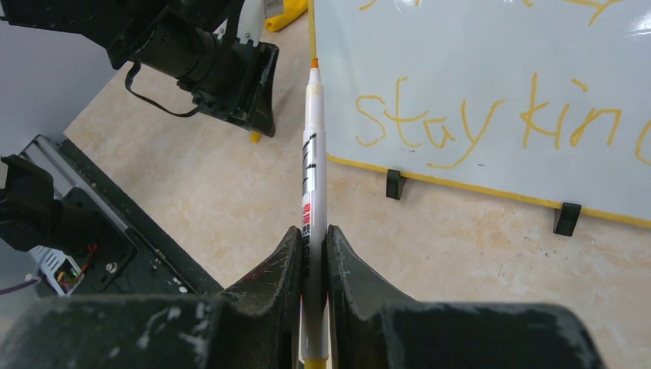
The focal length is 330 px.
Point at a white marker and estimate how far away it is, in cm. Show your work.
Position in the image: (315, 219)
Edge pixels: (302, 213), (326, 213)
Size in pixels = 326 - 302 = 24 px
Actual size ≈ 1.0 cm
Distance = focal length * actual size / size in pixels = 330 * 1.0 / 24 = 13.8 cm
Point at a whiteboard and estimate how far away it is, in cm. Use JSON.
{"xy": [489, 91], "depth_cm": 27.1}
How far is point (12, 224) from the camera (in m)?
0.377
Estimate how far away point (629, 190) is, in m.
0.256
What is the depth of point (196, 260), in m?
0.417
